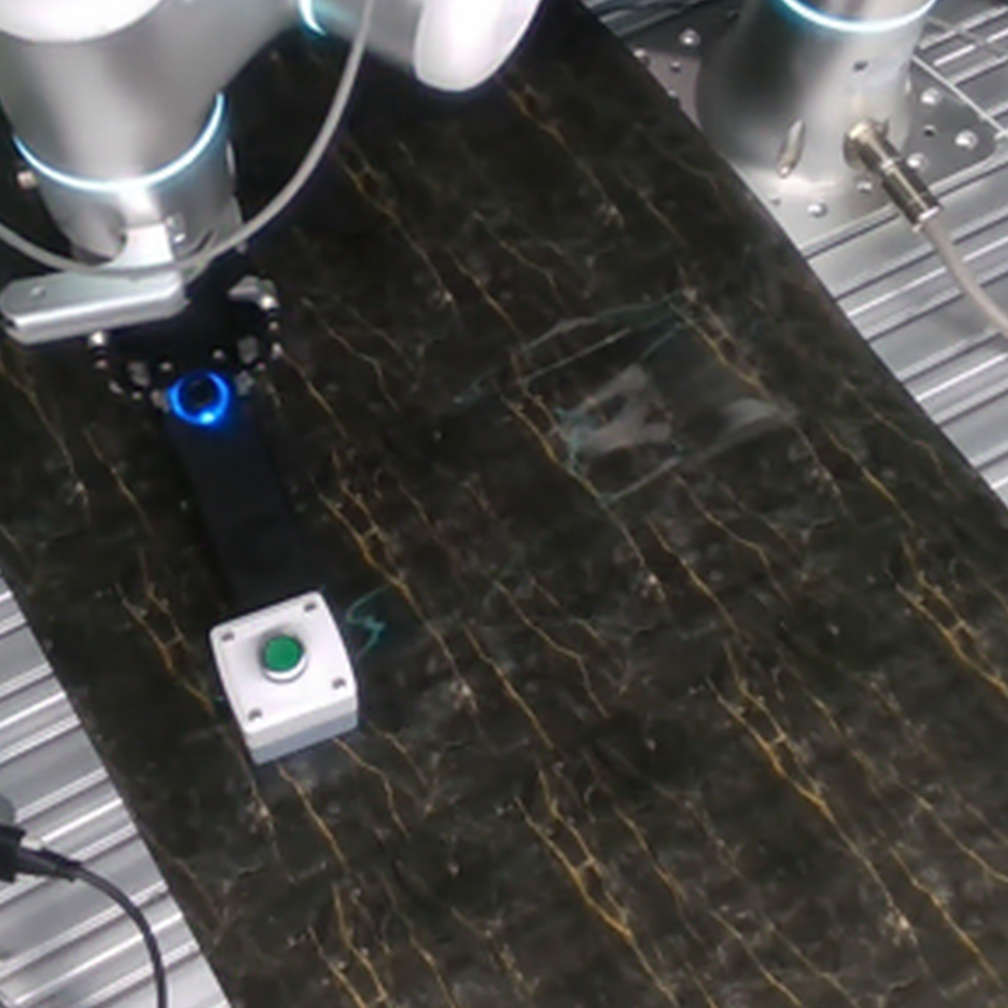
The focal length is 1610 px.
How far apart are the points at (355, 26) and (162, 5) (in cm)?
9.6
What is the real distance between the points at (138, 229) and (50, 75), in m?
0.126
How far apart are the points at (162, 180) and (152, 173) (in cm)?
1.2
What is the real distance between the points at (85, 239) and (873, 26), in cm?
57.1
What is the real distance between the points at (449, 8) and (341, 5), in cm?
5.3
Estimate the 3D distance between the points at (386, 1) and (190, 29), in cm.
8.5
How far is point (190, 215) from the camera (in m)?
0.789
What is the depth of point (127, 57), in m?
0.665
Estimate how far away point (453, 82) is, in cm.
72.2
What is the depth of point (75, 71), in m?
0.663
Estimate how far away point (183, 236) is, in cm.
80.0
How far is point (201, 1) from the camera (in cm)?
67.6
